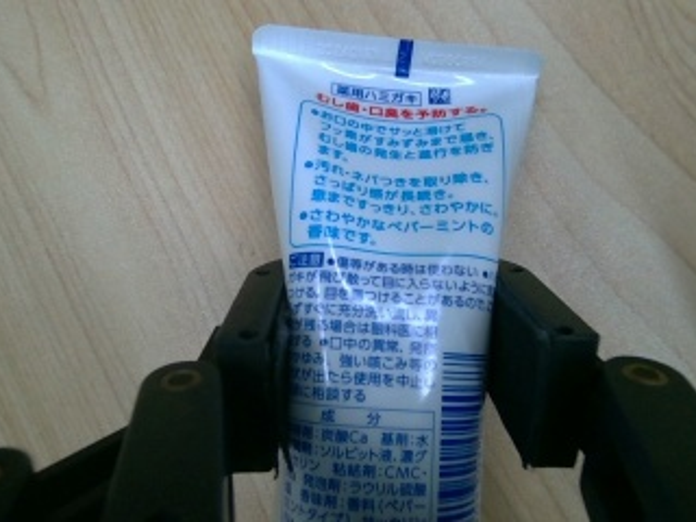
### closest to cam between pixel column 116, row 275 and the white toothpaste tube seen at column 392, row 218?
white toothpaste tube seen at column 392, row 218

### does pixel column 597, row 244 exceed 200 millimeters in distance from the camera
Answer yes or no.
No.

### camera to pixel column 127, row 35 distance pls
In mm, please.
113

